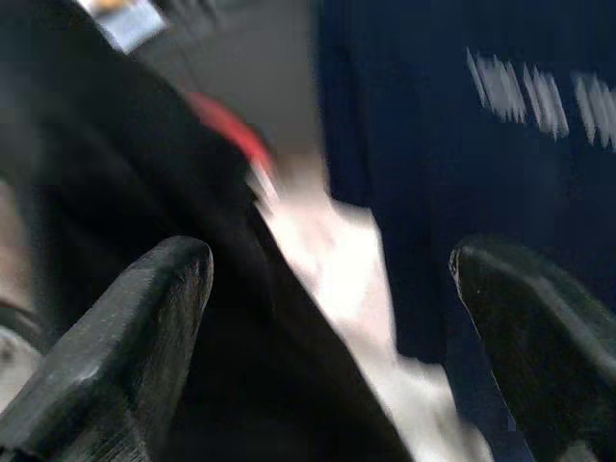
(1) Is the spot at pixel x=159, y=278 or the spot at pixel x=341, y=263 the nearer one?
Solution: Of the spot at pixel x=341, y=263 and the spot at pixel x=159, y=278, the one nearer the lens is the spot at pixel x=159, y=278.
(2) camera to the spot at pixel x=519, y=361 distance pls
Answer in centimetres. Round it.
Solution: From the viewpoint of this photo, the spot at pixel x=519, y=361 is 8 centimeters away.
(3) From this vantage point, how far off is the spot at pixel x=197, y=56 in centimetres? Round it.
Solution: The spot at pixel x=197, y=56 appears at a camera distance of 84 centimeters.
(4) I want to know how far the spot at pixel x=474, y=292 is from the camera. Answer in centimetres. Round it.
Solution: From the lens, the spot at pixel x=474, y=292 is about 9 centimeters away.
